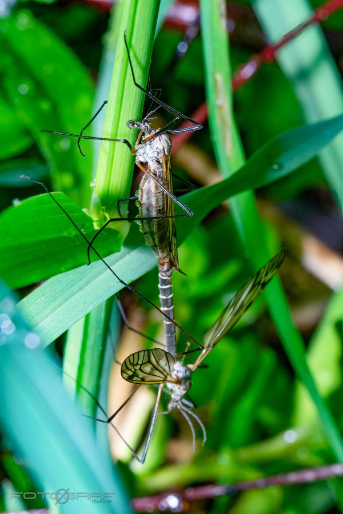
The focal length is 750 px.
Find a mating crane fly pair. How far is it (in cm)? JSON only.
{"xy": [168, 261], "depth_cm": 7.4}
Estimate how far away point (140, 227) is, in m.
0.07
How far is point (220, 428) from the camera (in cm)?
10.4
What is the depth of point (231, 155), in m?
0.09
